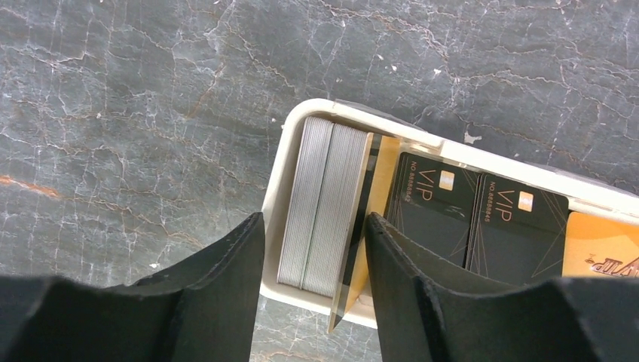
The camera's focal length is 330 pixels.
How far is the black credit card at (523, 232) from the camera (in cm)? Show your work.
Actual size ≈ 5.1 cm
Endpoints: (473, 225), (565, 239)
Size in pixels = √((565 − 473)² + (239 − 225)²) = 93 px
Distance = focal length × actual size / size in pixels = 330 × 5.1 / 93 = 18.1 cm
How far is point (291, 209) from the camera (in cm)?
15.5
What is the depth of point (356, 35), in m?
0.20
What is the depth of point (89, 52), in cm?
20.6
